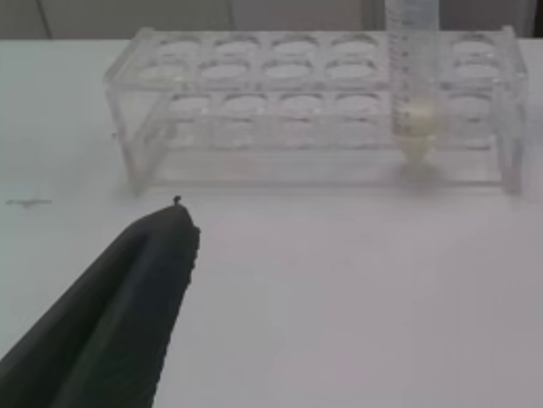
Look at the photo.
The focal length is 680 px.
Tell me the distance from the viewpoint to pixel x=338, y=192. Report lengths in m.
0.414 metres.

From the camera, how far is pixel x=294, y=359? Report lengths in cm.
30.6 centimetres.

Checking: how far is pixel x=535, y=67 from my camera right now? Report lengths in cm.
53.5 centimetres.

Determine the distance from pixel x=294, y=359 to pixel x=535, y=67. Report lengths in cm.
35.8 centimetres.

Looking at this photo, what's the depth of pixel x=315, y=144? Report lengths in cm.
42.0 centimetres.

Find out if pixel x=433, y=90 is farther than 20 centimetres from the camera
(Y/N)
Y.

